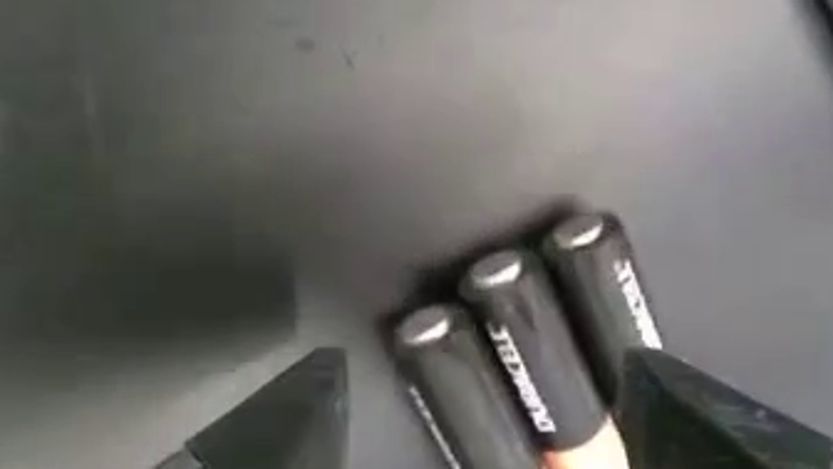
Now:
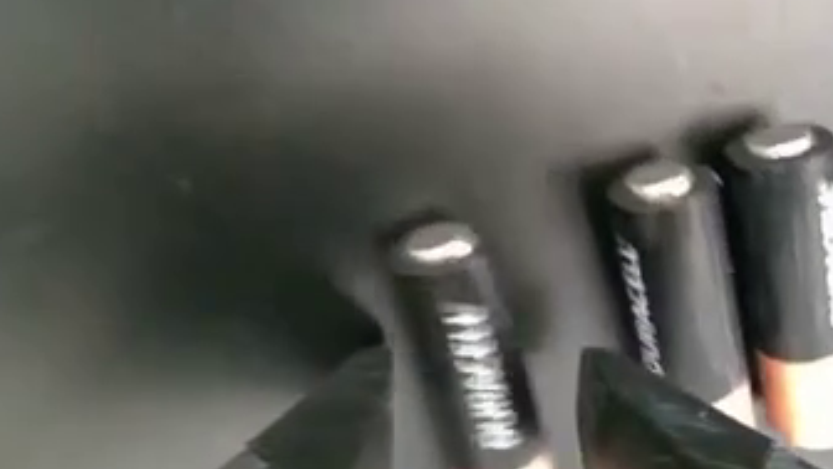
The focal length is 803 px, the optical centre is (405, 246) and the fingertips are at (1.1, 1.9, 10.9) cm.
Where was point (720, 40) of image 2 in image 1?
[512, 157]
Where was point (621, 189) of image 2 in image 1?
[467, 284]
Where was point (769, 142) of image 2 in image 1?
[571, 233]
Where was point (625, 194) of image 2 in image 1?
[470, 288]
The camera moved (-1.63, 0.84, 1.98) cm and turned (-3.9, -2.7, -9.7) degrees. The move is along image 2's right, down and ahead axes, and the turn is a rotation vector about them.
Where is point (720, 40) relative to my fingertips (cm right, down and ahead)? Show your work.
Same point in image 1: (512, 157)
Lens distortion: small
Without the rotation = (512, 157) rotated by (3.9, 2.7, 9.7) degrees = (570, 123)
Shift in x = 570 - 720 = -150 px
Pixels from centre = 570 - 405 = 165 px
Depth = (focal length × move right - pixels from centre × move ahead) / shift = (803 × (-1.63) - 165 × 1.98) / (-150) = (-1308.89 - 326.7) / (-150) = -1635.59 / (-150) = 10.9 cm
Right of the camera = (x - centre x) × depth / focal length = (720 - 405) × 10.9 / 803 = 4.3 cm
Down from the camera = (y - centre y) × depth / focal length = (40 - 246) × 10.9 / 803 = -2.8 cm
From the fingertips = (right, down, depth) - fingertips = (4.3, -2.8, 10.9) - (1.1, 1.9, 10.9) = (3.2, -4.7, 0.0) cm
Would closing now pinch that exact spot? no
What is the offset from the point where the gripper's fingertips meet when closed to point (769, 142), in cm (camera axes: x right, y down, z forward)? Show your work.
Same point in image 1: (571, 233)
Lens distortion: small
Without the rotation = (571, 233) rotated by (3.9, 2.7, 9.7) degrees = (616, 210)
Shift in x = 616 - 769 = -153 px
Pixels from centre = 616 - 405 = 211 px
Depth = (focal length × move right - pixels from centre × move ahead) / shift = (803 × (-1.63) - 211 × 1.98) / (-153) = (-1308.89 - 417.78) / (-153) = -1726.67 / (-153) = 11.3 cm
Right of the camera = (x - centre x) × depth / focal length = (769 - 405) × 11.3 / 803 = 5.1 cm
Down from the camera = (y - centre y) × depth / focal length = (142 - 246) × 11.3 / 803 = -1.5 cm
From the fingertips = (right, down, depth) - fingertips = (5.1, -1.5, 11.3) - (1.1, 1.9, 10.9) = (4.0, -3.4, 0.4) cm
Would closing now pinch that exact spot? no
